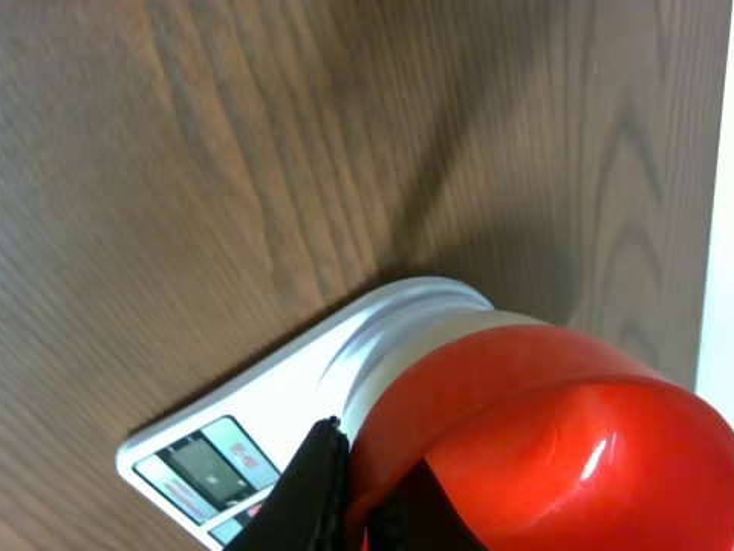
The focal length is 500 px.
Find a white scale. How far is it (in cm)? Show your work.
Position in the image: (204, 461)
Endpoints: (158, 505), (462, 284)
Span in the image = sqrt((462 - 158)**2 + (505 - 284)**2) = 376 px
Physical span ~ 20.7 cm
Depth = focal length * physical span / span in the image = 500 * 20.7 / 376 = 27.5 cm
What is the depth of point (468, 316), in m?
0.26
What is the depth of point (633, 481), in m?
0.10
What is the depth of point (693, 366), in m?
0.55
